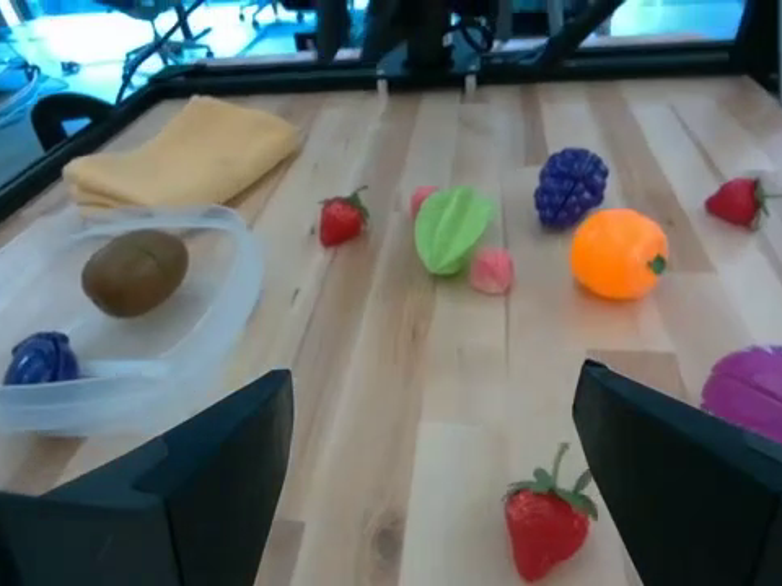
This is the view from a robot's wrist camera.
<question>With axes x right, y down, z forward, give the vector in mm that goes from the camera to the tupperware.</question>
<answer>-124, 45, 240</answer>
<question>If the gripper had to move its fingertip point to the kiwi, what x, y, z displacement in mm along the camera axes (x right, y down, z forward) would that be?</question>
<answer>-158, -37, 207</answer>
